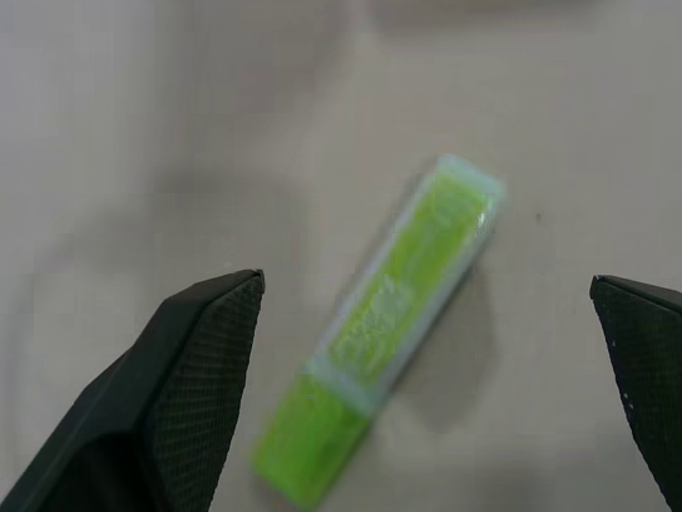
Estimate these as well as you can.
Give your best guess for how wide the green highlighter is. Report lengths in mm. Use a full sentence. For the green highlighter, the width is 27 millimeters.
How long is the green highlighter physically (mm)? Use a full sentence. End to end, the green highlighter spans about 107 millimeters.
